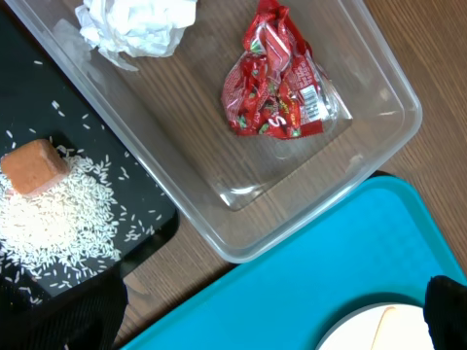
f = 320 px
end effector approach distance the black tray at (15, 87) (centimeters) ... 20.7
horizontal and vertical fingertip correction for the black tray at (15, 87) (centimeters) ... left 22.7, up 2.2
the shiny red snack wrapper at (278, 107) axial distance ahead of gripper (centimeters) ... 21.5
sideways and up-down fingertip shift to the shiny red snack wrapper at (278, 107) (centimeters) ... right 0.2, up 0.2
